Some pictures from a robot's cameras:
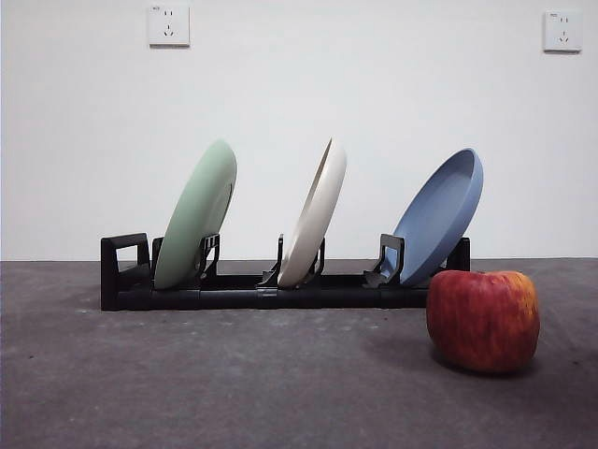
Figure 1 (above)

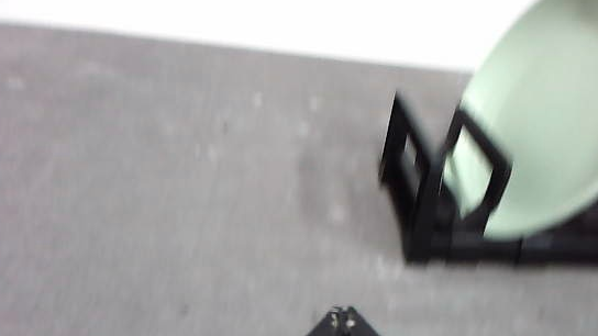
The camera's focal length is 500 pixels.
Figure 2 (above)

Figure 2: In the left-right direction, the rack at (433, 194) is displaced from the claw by 0.059 metres to the right.
